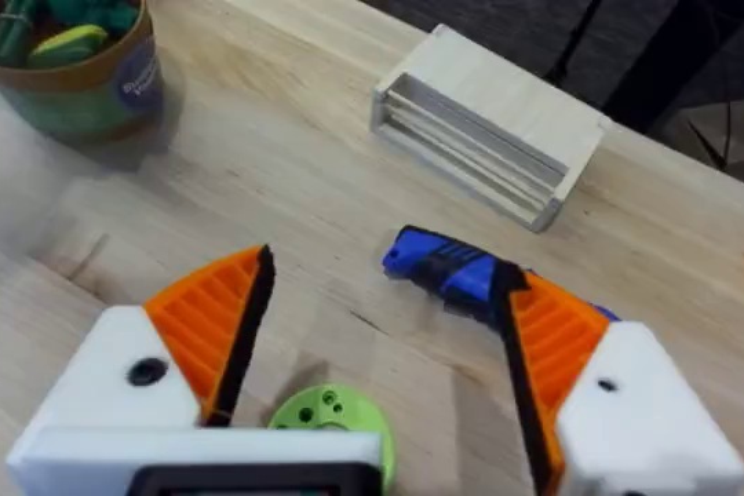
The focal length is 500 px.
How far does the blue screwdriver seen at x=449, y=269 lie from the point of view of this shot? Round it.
38 cm
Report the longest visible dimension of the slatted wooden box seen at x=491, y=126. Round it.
18 cm
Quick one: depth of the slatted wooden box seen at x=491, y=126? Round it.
43 cm
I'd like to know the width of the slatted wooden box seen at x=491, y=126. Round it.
12 cm
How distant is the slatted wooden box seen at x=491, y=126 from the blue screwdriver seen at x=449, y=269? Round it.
13 cm
